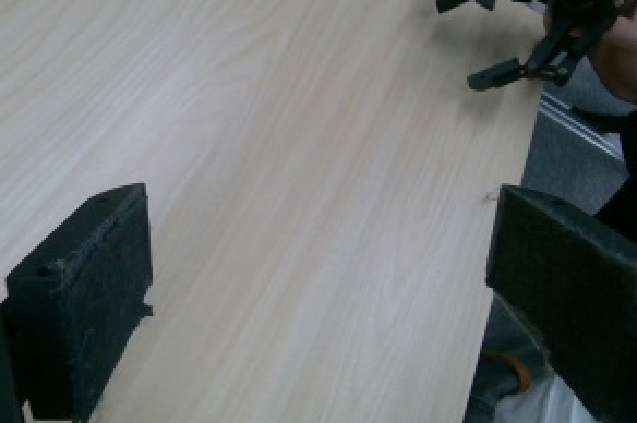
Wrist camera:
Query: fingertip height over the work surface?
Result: The tips are 0.190 metres up.
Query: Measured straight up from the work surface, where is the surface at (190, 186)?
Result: Its height is 0.000 metres.
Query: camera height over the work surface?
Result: The camera is at 0.289 metres.
